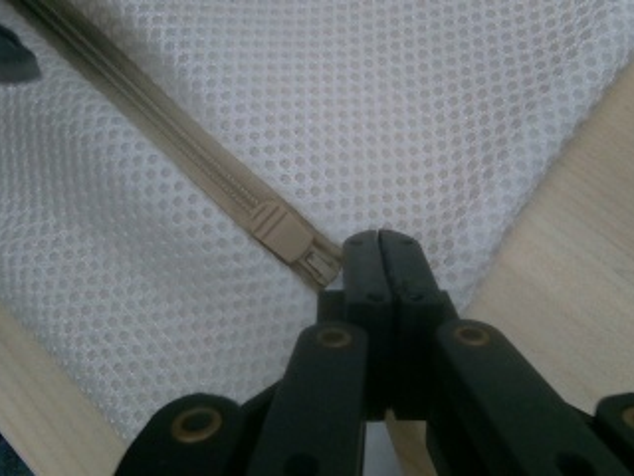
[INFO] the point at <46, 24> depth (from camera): 0.122 meters.
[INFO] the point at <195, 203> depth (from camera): 0.099 meters.
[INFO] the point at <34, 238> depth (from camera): 0.104 meters.
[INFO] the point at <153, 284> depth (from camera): 0.099 meters.
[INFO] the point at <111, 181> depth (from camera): 0.102 meters.
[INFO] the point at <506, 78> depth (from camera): 0.112 meters.
